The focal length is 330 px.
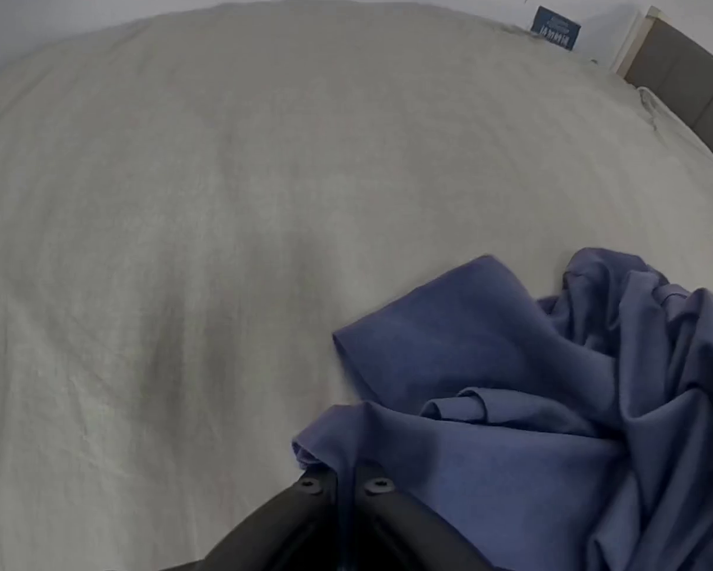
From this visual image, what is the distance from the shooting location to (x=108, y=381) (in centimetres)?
11.9

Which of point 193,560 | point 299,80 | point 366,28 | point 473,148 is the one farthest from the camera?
point 366,28

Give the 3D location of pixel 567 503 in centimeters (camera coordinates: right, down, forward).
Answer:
(10.4, 10.2, 11.6)

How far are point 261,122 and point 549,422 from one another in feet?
0.863

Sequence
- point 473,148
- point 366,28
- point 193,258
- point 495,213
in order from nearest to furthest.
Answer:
point 193,258 → point 495,213 → point 473,148 → point 366,28

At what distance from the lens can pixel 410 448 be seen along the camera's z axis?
0.114 meters

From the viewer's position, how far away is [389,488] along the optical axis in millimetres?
81

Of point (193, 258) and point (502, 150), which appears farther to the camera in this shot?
point (502, 150)

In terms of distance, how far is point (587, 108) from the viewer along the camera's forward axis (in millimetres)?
404

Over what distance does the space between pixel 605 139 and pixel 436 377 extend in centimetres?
44.0

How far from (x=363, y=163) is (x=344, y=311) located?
0.110m

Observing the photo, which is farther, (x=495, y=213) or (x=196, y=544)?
(x=495, y=213)

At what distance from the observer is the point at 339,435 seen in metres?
0.111

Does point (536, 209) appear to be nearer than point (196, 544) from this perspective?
No

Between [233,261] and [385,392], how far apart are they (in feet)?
0.318

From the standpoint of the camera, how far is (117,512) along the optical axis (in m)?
0.091

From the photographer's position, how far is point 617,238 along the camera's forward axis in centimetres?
23.2

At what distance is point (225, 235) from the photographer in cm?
16.8

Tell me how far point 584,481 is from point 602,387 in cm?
4.8

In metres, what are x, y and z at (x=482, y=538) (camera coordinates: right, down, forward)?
(0.055, 0.106, 0.109)

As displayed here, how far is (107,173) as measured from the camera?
183mm

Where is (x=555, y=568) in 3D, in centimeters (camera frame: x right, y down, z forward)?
(9.8, 13.2, 10.1)

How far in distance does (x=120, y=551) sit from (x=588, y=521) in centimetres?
21.7
